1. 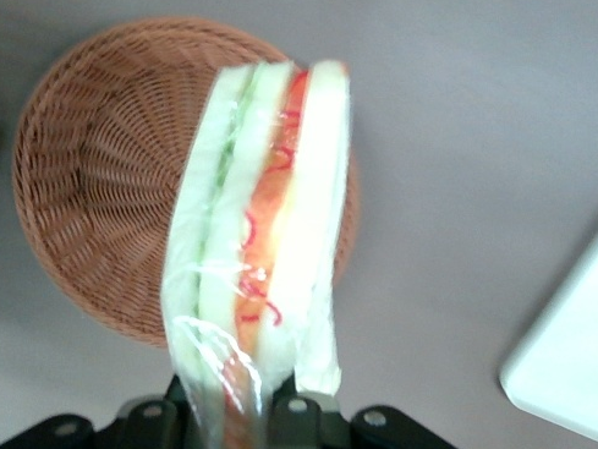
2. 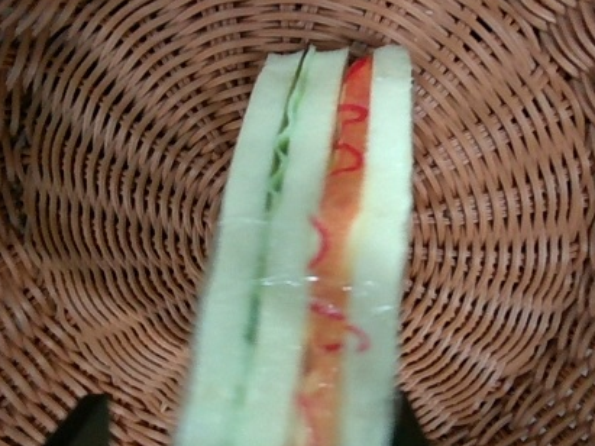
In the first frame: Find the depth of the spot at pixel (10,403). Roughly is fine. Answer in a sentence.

Measured from the camera, the spot at pixel (10,403) is 0.54 meters away.

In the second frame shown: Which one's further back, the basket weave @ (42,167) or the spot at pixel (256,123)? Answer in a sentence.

Given the basket weave @ (42,167) and the spot at pixel (256,123), the farther one from the lens is the basket weave @ (42,167).

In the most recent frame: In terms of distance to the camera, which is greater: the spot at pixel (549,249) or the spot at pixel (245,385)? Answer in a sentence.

Between the spot at pixel (549,249) and the spot at pixel (245,385), the object deeper in the scene is the spot at pixel (549,249).

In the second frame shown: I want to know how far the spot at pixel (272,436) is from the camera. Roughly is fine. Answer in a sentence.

The camera's distance to the spot at pixel (272,436) comes out to 0.14 meters.

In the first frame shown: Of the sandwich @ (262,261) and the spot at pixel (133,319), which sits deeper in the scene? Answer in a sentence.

Of the pair the sandwich @ (262,261) and the spot at pixel (133,319), the one farther out is the spot at pixel (133,319).

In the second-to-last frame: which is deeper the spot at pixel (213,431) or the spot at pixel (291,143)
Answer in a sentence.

Between the spot at pixel (291,143) and the spot at pixel (213,431), the one that lies farther from the camera is the spot at pixel (291,143).

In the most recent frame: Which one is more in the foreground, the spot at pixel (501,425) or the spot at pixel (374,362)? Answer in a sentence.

Of the spot at pixel (501,425) and the spot at pixel (374,362), the one in front from the camera's view is the spot at pixel (374,362).

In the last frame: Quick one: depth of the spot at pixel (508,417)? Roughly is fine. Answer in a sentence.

Measured from the camera, the spot at pixel (508,417) is 0.22 meters away.

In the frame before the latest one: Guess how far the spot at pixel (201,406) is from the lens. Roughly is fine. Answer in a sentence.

The picture puts the spot at pixel (201,406) at a depth of 0.13 meters.

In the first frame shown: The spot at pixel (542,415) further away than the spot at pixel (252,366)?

yes

